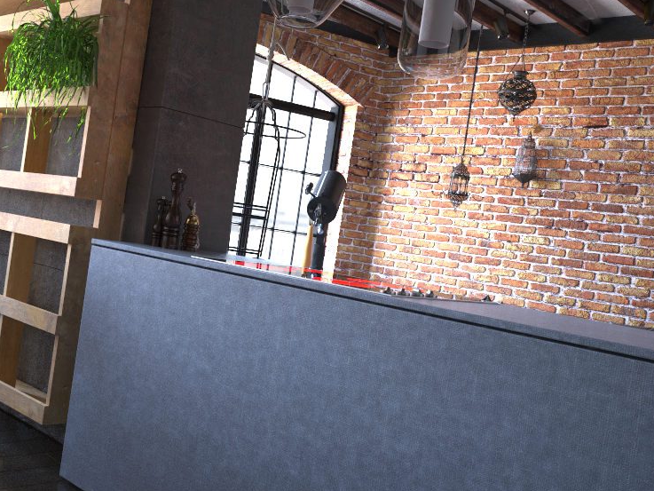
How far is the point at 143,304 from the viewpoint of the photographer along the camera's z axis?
2436 mm

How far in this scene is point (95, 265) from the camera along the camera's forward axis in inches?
104

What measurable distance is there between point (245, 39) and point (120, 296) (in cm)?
117

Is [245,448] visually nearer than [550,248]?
Yes

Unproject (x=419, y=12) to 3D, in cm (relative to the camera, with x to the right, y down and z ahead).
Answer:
(26, -65, 220)

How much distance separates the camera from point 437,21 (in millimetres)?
2182

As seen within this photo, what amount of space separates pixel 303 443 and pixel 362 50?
5.19 m

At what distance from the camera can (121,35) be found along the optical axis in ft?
9.29

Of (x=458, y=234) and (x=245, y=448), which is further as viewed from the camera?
(x=458, y=234)

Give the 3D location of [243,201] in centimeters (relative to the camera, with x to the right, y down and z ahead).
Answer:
(-69, -36, 652)

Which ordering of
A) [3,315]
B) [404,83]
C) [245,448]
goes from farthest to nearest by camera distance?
1. [404,83]
2. [3,315]
3. [245,448]

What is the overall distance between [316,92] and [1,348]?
4.25 meters

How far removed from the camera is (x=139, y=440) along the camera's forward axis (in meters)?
2.39

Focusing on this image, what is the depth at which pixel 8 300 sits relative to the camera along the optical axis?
3022mm

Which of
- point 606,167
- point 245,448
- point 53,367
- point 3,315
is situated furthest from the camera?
point 606,167

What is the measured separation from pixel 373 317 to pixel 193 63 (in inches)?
58.4

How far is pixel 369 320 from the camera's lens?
1.84m

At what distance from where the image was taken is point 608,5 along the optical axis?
5.26 meters

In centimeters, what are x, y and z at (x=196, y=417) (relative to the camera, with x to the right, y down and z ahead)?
(-37, 49, 222)

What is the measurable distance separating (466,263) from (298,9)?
3817 mm

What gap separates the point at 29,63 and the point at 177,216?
0.81m

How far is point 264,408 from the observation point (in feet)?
6.70

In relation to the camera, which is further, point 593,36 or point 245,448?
point 593,36
